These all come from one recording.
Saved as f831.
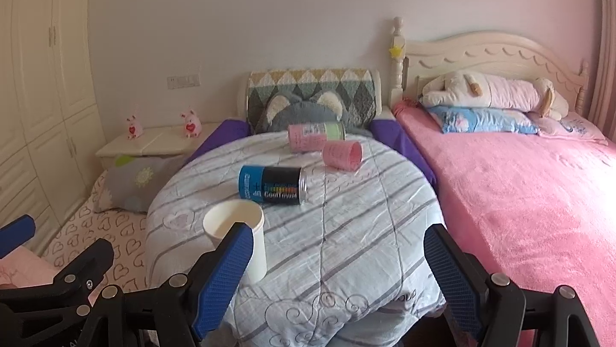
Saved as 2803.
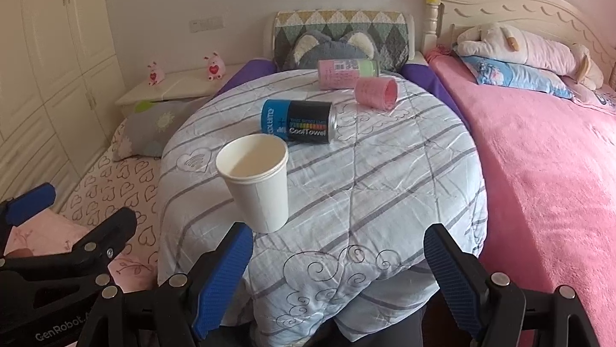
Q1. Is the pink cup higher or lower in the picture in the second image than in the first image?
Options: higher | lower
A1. higher

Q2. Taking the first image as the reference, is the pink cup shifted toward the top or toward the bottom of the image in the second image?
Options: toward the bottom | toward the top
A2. toward the top

